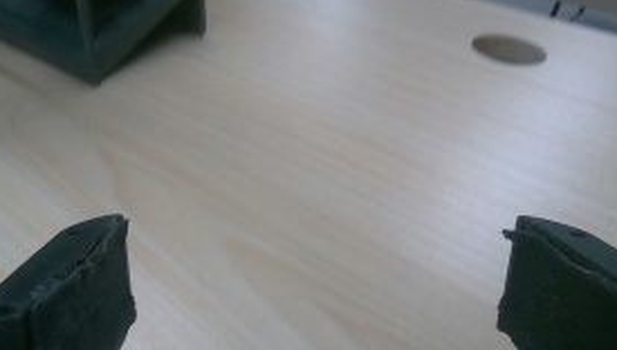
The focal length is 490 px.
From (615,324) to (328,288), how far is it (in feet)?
0.375

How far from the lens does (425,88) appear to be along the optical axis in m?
0.305

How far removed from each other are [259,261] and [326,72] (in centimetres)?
16.0

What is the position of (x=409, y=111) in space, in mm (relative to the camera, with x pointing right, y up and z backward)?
(56, 36, -284)

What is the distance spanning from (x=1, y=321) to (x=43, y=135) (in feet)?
0.680

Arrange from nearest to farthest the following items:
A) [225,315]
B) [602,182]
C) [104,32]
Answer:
[225,315] → [602,182] → [104,32]

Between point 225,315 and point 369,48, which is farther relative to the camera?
point 369,48

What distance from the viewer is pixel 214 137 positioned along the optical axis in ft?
0.814

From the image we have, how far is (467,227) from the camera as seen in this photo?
213 mm

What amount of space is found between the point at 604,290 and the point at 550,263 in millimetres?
12

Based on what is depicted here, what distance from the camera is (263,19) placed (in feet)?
1.216

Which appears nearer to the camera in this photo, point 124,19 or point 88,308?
point 88,308

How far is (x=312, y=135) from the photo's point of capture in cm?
25.7

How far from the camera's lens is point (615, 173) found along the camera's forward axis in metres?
0.252

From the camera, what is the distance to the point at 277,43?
340 millimetres

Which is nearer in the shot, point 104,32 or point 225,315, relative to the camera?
point 225,315

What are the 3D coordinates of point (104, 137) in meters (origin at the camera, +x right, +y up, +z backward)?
(-0.103, 0.019, -0.241)

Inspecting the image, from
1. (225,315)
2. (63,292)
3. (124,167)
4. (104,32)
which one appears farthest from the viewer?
(104,32)

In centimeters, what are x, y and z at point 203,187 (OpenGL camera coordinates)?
(-4.8, -0.6, -21.8)

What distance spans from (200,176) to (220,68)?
10.6 cm

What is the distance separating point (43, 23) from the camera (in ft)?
0.983

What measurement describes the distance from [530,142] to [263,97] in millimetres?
146

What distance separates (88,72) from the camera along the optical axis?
273 millimetres
